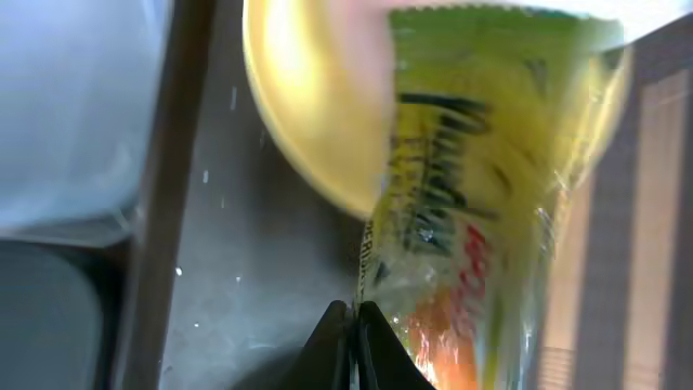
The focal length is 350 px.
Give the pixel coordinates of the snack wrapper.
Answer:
(455, 217)

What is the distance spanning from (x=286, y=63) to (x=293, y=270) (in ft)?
0.337

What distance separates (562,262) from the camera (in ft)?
0.692

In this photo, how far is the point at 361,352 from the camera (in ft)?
0.224

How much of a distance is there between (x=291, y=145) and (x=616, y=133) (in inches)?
8.22

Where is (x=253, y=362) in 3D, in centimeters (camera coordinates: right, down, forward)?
(-4.6, 8.1, 17.0)

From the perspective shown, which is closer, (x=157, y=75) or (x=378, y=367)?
(x=378, y=367)

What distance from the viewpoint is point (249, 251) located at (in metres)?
0.173

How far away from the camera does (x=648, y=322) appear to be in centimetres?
21.9

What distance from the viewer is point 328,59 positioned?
182mm

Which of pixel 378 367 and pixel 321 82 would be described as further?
pixel 321 82

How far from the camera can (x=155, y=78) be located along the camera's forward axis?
16.0 cm

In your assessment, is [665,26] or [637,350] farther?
[665,26]

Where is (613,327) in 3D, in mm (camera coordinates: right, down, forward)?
(164, 81, 215)

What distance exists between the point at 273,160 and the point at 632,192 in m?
0.227

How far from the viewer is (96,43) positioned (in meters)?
0.158

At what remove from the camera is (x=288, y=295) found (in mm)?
176

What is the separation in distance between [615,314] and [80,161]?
304 millimetres
